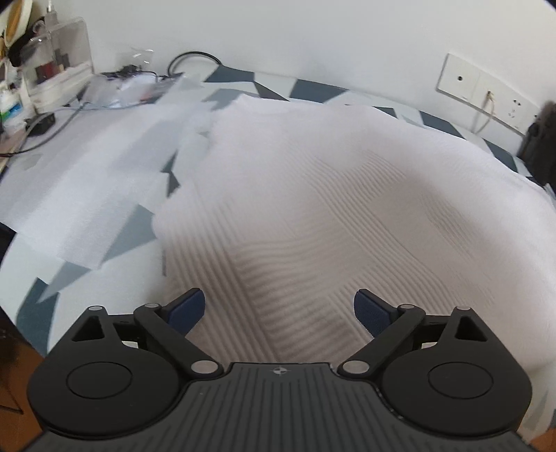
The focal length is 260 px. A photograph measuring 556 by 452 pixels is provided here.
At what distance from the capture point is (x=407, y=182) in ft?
0.907

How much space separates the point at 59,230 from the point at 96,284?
103mm

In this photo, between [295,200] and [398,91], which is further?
[398,91]

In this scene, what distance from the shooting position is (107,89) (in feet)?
1.387

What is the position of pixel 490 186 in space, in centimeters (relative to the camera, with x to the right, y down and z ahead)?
(33.8, -7.2, 30.5)

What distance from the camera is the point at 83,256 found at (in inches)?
7.99

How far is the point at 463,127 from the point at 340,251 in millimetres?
526

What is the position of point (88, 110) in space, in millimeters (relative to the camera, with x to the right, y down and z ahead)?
(-407, -259, 395)

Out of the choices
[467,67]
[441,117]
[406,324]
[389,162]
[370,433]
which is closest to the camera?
[370,433]

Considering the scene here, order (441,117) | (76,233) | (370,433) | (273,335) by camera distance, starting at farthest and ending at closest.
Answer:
(441,117), (76,233), (273,335), (370,433)

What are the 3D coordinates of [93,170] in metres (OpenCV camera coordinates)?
(-0.250, -0.081, 0.276)

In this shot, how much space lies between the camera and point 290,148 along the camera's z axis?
295 millimetres

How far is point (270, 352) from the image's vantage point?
15.4 centimetres

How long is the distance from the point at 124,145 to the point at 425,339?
1.315ft

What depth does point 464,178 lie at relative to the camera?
0.304 metres

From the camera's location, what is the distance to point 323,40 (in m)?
0.419

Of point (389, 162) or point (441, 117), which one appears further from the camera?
point (441, 117)

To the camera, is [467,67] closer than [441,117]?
Yes

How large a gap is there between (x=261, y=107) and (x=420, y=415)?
1.305 feet

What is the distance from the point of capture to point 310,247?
0.213 m

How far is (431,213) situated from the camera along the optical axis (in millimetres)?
252

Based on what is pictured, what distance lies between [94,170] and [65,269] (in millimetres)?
151

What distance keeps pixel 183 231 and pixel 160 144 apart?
0.181m
